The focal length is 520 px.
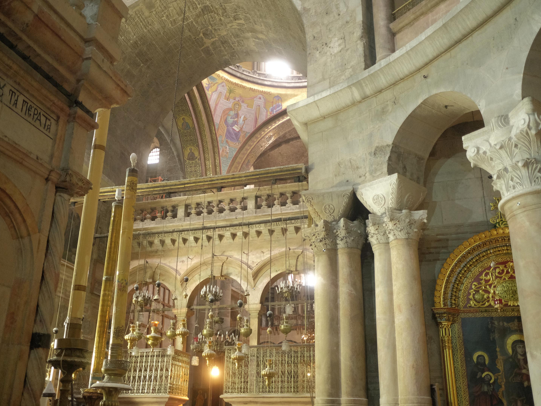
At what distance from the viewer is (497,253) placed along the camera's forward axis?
6564mm

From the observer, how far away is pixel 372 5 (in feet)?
25.5

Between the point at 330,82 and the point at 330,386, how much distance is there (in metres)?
4.07

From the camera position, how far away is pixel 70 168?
2.73m

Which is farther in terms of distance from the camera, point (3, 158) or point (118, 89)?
point (118, 89)

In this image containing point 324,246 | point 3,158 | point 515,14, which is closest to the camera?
point 3,158

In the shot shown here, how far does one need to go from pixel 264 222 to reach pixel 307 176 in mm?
3484

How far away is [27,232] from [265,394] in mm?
7643

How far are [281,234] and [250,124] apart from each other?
744 cm

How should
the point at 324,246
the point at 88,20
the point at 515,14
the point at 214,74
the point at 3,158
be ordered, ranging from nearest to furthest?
the point at 3,158 → the point at 88,20 → the point at 515,14 → the point at 324,246 → the point at 214,74

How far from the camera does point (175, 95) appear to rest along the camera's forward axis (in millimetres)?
12446

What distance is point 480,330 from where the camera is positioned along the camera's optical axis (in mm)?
6431

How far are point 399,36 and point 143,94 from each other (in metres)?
6.66

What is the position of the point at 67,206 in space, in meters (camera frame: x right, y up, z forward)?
(-1.10, -0.02, 2.81)

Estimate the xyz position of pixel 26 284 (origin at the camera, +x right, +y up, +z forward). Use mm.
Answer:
(-1162, -390, 2472)

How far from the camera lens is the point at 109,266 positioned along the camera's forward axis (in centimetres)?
381

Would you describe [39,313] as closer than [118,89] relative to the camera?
Yes

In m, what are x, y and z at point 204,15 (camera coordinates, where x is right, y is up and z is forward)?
(-1.42, 4.03, 11.21)

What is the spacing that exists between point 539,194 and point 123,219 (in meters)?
3.53

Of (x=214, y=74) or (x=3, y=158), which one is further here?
(x=214, y=74)

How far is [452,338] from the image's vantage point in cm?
641

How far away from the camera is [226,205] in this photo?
1195cm

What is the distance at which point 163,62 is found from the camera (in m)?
11.8
